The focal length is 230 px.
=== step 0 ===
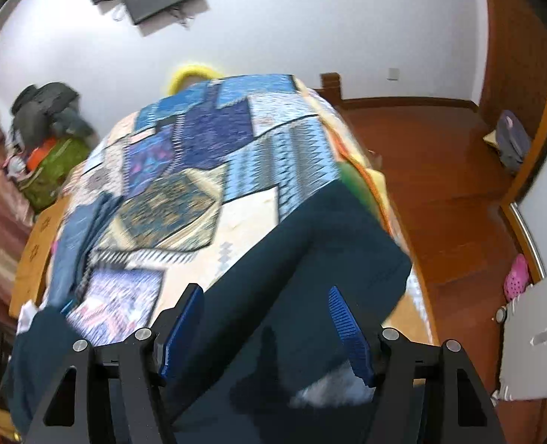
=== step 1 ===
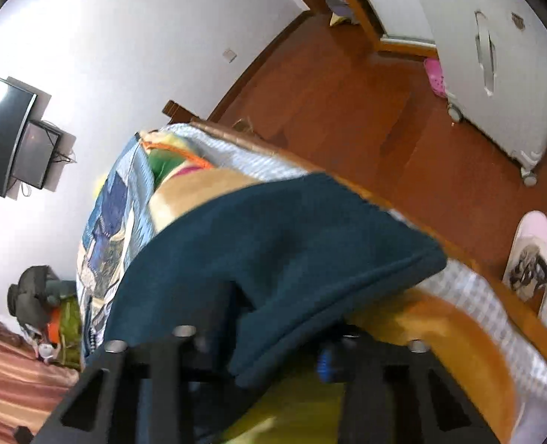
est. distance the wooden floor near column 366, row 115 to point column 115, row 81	145.6 cm
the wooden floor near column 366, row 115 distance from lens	82.3 cm
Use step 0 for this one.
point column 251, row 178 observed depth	36.4 cm
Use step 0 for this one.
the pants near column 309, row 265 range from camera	21.2 cm
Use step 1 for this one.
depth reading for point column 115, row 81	99.9 cm
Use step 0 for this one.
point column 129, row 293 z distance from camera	28.2 cm
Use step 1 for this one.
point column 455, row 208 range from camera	52.9 cm
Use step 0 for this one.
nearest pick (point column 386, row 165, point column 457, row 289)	Point column 457, row 289
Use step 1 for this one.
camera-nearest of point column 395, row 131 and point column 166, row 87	Point column 395, row 131
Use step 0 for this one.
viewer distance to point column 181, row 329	7.8 cm
